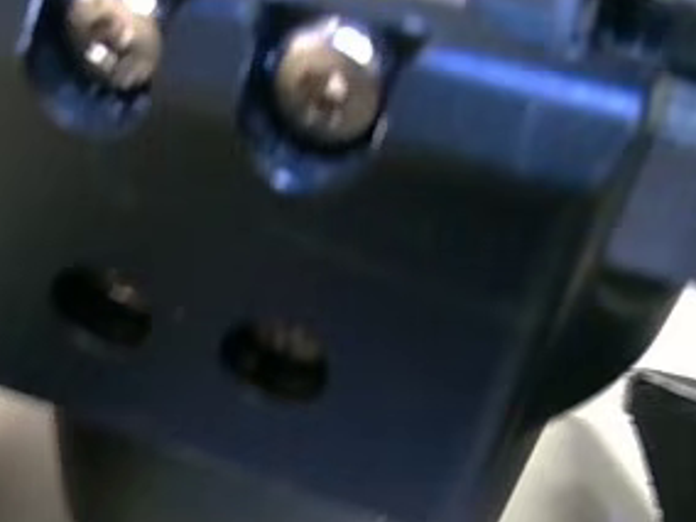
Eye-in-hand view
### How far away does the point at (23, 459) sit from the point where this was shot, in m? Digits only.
0.099

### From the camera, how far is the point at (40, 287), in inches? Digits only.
2.2

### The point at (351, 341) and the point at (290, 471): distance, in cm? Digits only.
1.1

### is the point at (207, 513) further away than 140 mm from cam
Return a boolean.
false

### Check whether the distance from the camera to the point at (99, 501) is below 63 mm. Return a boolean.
false

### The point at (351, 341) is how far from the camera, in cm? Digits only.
5.2

